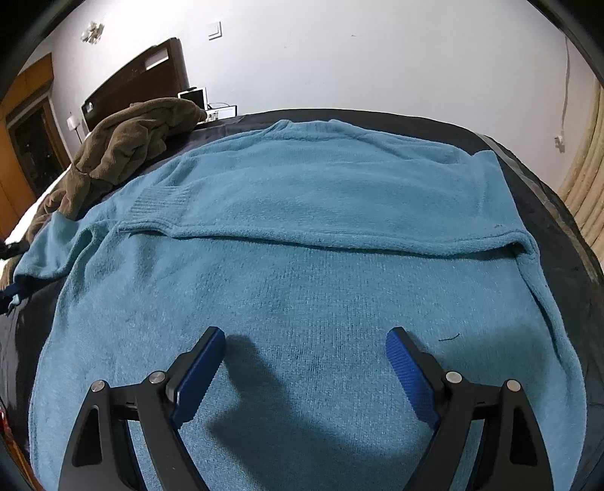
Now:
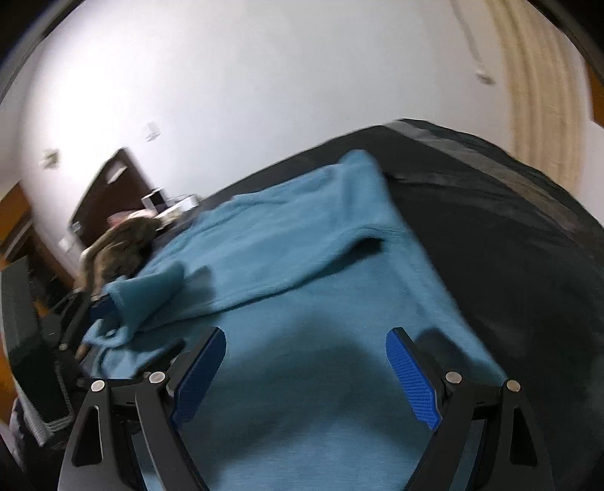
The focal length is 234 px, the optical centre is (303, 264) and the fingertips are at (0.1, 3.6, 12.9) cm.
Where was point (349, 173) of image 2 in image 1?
[486, 168]
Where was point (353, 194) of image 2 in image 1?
[491, 191]
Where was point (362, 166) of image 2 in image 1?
[496, 169]
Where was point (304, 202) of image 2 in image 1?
[432, 169]
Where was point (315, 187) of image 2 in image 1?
[440, 159]
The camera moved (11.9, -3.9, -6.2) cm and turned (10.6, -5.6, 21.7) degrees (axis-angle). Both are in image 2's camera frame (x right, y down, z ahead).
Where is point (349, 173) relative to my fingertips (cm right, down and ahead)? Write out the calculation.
Match in image 1: (486, 168)
Lens distortion: too large to triangulate
Depth by eye ≈ 24.5 cm
Right of the camera ≈ 5.2 cm
Down from the camera ≈ -10.2 cm
Offset = (right, down, depth) - fingertips = (5.2, -10.2, 24.5) - (0.1, 3.6, 12.9) = (5.1, -13.8, 11.6) cm
Would the fingertips close on that exact spot? no
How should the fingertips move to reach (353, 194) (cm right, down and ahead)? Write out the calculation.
Match in image 1: (491, 191)
Lens distortion: too large to triangulate
Depth by eye ≈ 22.9 cm
Right of the camera ≈ 5.2 cm
Down from the camera ≈ -7.2 cm
Offset = (right, down, depth) - fingertips = (5.2, -7.2, 22.9) - (0.1, 3.6, 12.9) = (5.1, -10.8, 10.0) cm
Would the fingertips close on that exact spot? no
